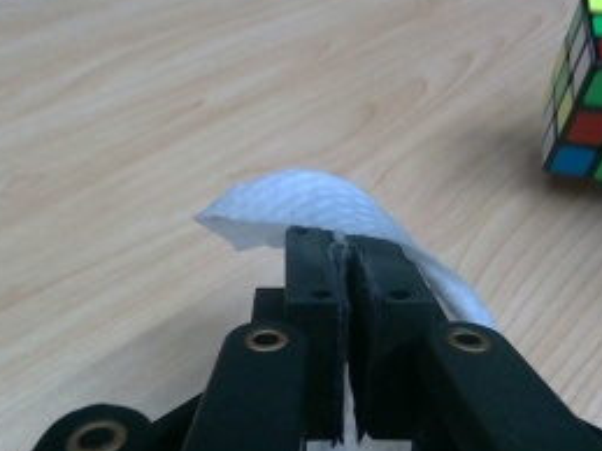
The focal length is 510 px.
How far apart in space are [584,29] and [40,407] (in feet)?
0.814

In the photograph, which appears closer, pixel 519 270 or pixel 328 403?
pixel 328 403

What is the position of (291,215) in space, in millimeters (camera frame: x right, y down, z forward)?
(-2, -2, 104)

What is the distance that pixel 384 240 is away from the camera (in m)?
0.094

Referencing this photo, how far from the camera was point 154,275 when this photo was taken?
202 millimetres

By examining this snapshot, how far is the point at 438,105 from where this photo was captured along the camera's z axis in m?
0.291

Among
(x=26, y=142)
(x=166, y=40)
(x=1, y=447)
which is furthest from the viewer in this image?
(x=166, y=40)

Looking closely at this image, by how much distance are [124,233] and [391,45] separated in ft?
0.705

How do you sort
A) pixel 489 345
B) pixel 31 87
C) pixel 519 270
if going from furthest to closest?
pixel 31 87 > pixel 519 270 > pixel 489 345

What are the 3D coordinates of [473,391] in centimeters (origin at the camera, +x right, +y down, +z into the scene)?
(2.1, 2.0, 6.0)

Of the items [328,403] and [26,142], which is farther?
[26,142]

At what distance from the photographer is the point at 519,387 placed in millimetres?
62

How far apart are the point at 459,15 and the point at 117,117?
9.79 inches

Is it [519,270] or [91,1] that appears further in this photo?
[91,1]

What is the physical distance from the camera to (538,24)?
0.364m

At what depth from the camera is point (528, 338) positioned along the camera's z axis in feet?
0.637

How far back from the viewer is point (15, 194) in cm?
22.6

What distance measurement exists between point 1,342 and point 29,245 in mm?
45

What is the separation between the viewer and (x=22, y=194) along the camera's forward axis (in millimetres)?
227

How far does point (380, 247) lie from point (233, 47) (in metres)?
0.260

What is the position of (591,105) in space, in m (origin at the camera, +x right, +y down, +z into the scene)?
(0.112, -0.046, 0.199)

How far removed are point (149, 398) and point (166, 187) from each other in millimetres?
102

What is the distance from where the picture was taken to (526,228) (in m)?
0.232
